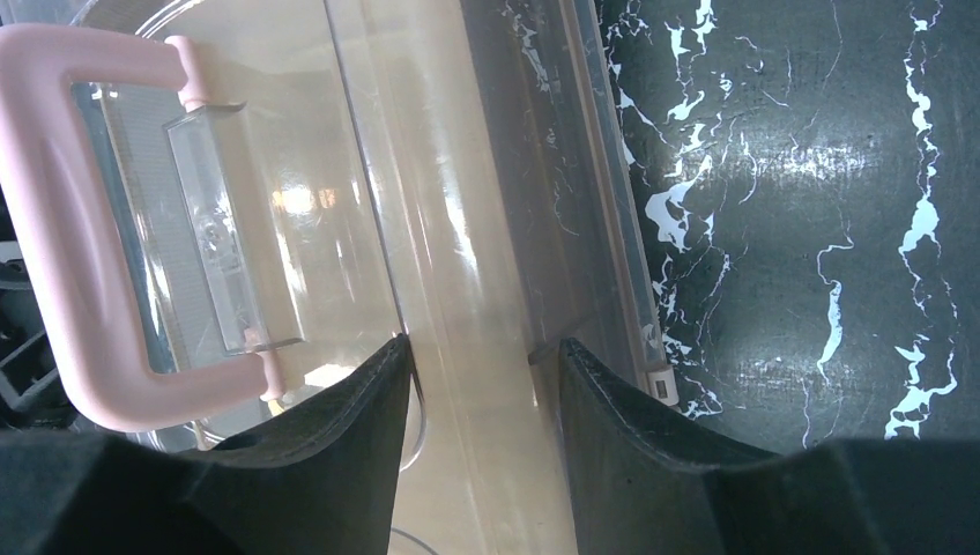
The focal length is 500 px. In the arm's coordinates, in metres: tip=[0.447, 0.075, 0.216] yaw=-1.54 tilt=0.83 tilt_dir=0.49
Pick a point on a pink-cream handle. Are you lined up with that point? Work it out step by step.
Pink-cream handle: pixel (83, 260)
Where the gripper would land if lowered straight down: (484, 346)
Offset right in the picture ≈ -0.118 m
Offset up in the picture ≈ 0.026 m
Picture right, in the arm's axes = (cos(yaw), sin(yaw)) = (cos(-1.54), sin(-1.54)) = (0.031, -1.000)
Picture up, in the arm's axes = (-sin(yaw), cos(yaw)) = (1.000, 0.031)
Move = offset right · picture right + offset up · picture up = -0.118 · (0.031, -1.000) + 0.026 · (1.000, 0.031) = (0.022, 0.119) m
Goal = tip + move = (0.447, 0.075) + (0.022, 0.119) = (0.469, 0.194) m
Length of the move = √(0.022² + 0.119²) = 0.121 m
Lined up (within 0.02 m)? 0.121 ≥ 0.02, so no
